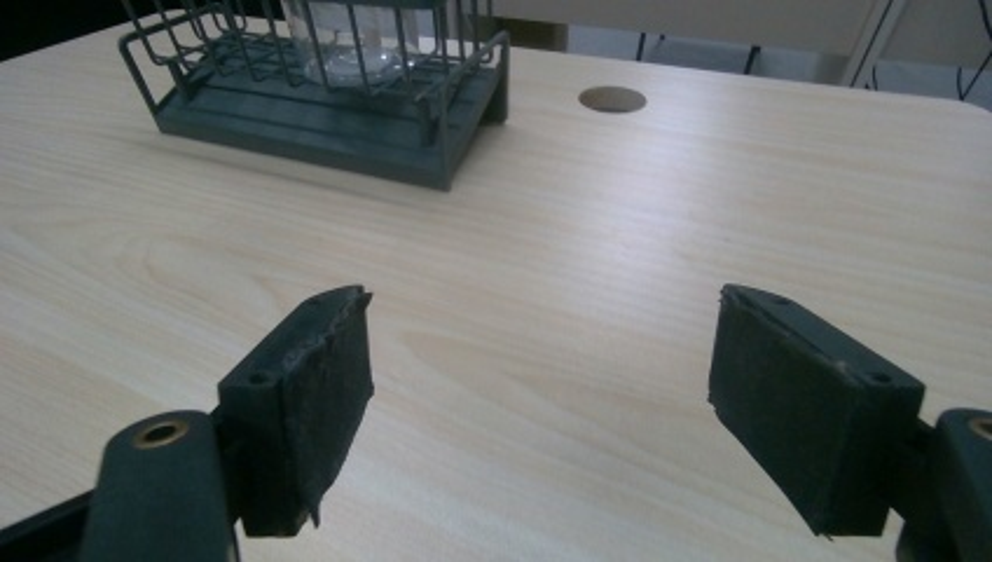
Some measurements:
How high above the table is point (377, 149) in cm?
1.6 cm

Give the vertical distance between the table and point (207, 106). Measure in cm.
1.8 cm

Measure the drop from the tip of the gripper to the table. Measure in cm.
8.1 cm

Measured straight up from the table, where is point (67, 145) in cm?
0.0 cm

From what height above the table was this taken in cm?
16.2 cm

